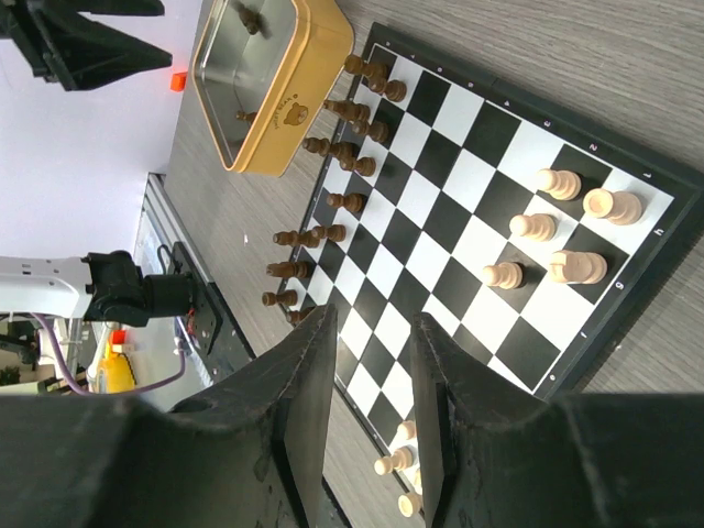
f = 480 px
Which side of the fingers is the dark brown pawn at x=285, y=270 on, and how far over? No need to be exact. 8 cm to the left
Please estimate the fingertips' distance from the board at x=479, y=132. No need to be exact. 20 cm
In gripper-forward terms, how far away is the dark brown pawn at x=285, y=270 from the tips? No need to be exact. 19 cm
